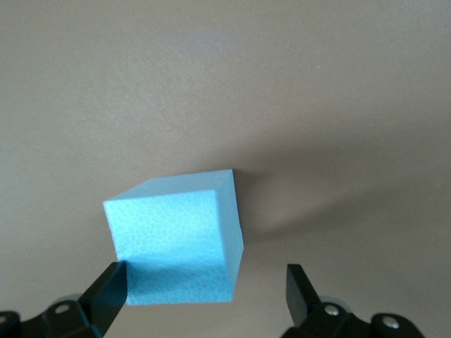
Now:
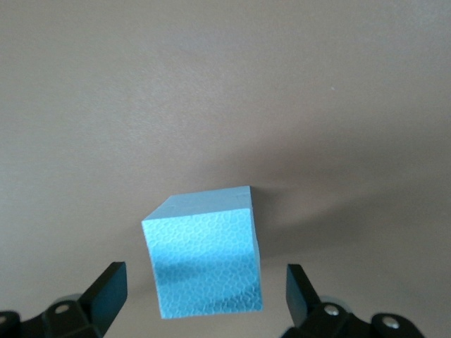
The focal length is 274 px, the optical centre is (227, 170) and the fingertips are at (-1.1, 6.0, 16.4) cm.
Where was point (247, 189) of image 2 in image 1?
[229, 172]
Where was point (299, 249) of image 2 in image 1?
[291, 247]
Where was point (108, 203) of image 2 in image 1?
[84, 187]
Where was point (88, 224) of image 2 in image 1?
[63, 210]
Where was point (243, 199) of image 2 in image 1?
[216, 181]
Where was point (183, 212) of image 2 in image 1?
[148, 193]
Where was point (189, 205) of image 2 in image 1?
[159, 188]
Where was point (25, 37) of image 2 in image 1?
out of view
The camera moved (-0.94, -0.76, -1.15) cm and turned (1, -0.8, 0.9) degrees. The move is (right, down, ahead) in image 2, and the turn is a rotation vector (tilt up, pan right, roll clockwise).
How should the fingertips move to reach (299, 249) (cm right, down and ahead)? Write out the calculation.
Same point in image 1: (291, 247)
Lens distortion: too large to triangulate
Depth: about 20.6 cm
Right of the camera = (x - centre x) * depth / focal length = (299 - 227) * 20.6 / 274 = 5.4 cm
Down from the camera = (y - centre y) * depth / focal length = (249 - 170) * 20.6 / 274 = 5.9 cm
Offset = (right, down, depth) - fingertips = (5.4, 5.9, 20.6) - (-1.1, 6.0, 16.4) = (6.5, -0.1, 4.2) cm
Would closing now pinch that exact spot? no
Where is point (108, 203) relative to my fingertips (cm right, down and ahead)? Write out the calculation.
Same point in image 1: (84, 187)
Lens distortion: small
Corrected for the turn = (84, 187) rotated by (-1, 0.8, -0.9) degrees = (89, 194)
Parallax in x = 89 - 108 = -19 px
Pixels from centre = 89 - 227 = -138 px
Depth = (focal length * move right - pixels from centre * move ahead) / parallax = (274 * (-0.94) - (-138) * (-1.15)) / (-19) = (-257.56 - 158.7) / (-19) = -416.26 / (-19) = 21.9 cm
Right of the camera = (x - centre x) * depth / focal length = (108 - 227) * 21.9 / 274 = -9.5 cm
Down from the camera = (y - centre y) * depth / focal length = (203 - 170) * 21.9 / 274 = 2.6 cm
Offset = (right, down, depth) - fingertips = (-9.5, 2.6, 21.9) - (-1.1, 6.0, 16.4) = (-8.4, -3.4, 5.5) cm
Would closing now pinch that exact spot? no
